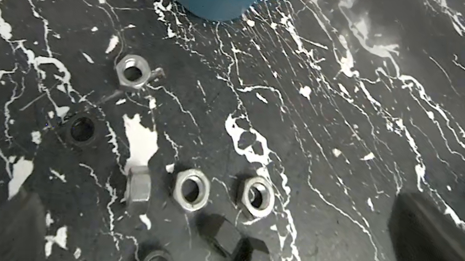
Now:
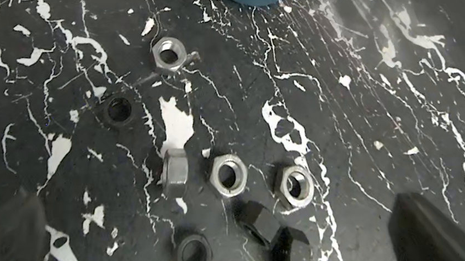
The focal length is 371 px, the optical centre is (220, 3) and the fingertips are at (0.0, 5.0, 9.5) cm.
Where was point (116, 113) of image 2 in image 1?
[79, 132]
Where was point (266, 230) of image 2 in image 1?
[227, 242]
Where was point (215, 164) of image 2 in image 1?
[179, 179]
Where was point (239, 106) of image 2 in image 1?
[203, 120]
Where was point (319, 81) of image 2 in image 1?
[281, 92]
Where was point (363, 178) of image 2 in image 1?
[322, 185]
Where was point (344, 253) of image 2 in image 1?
[304, 259]
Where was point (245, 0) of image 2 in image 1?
[209, 15]
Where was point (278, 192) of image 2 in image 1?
[240, 203]
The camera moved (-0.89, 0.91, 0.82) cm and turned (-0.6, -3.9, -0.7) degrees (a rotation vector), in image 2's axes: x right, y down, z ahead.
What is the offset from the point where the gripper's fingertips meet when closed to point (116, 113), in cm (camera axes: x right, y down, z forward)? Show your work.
Same point in image 1: (79, 132)
Lens distortion: small
Without the rotation = (79, 132) rotated by (0.6, 3.9, 0.7) degrees = (106, 123)
Shift in x = 106 - 116 = -10 px
Pixels from centre = 106 - 220 = -114 px
Depth = (focal length * move right - pixels from centre * move ahead) / shift = (371 * (-0.89) - (-114) * 0.82) / (-10) = (-330.19 - (-93.48)) / (-10) = -236.71 / (-10) = 23.7 cm
Right of the camera ~ -6.6 cm
Down from the camera ~ 6.5 cm
Offset = (right, down, depth) - fingertips = (-6.6, 6.5, 23.7) - (0.0, 5.0, 9.5) = (-6.6, 1.5, 14.2) cm
If I closed now, would that point be between the fingertips? no
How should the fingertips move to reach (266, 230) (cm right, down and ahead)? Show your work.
Same point in image 1: (227, 242)
Lens distortion: small
Without the rotation = (227, 242) rotated by (0.6, 3.9, 0.7) degrees = (249, 238)
Shift in x = 249 - 266 = -17 px
Pixels from centre = 249 - 220 = 29 px
Depth = (focal length * move right - pixels from centre * move ahead) / shift = (371 * (-0.89) - 29 * 0.82) / (-17) = (-330.19 - 23.78) / (-17) = -353.97 / (-17) = 20.8 cm
Right of the camera ~ 2.6 cm
Down from the camera ~ 12.0 cm
Offset = (right, down, depth) - fingertips = (2.6, 12.0, 20.8) - (0.0, 5.0, 9.5) = (2.6, 7.0, 11.3) cm
If I closed now, would that point be between the fingertips? no
